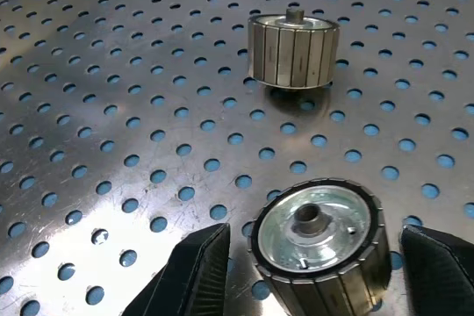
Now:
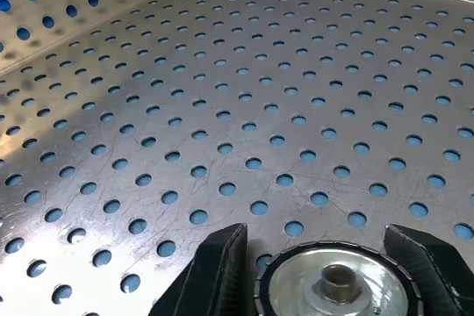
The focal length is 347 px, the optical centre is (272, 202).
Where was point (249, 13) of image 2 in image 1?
out of view
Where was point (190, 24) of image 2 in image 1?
out of view
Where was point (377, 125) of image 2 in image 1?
out of view
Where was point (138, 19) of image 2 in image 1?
out of view
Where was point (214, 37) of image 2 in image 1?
out of view
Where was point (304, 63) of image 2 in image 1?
out of view
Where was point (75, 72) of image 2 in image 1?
out of view
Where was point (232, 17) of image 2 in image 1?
out of view
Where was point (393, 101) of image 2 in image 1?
out of view
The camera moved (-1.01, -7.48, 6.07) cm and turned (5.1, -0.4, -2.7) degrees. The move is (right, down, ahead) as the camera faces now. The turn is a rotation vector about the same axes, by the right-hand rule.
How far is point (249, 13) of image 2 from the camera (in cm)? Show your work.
Match in image 1: out of view, so can't triangulate
Depth ≈ 20.8 cm
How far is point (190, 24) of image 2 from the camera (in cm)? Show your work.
Match in image 1: out of view, so can't triangulate
Depth ≈ 20.5 cm
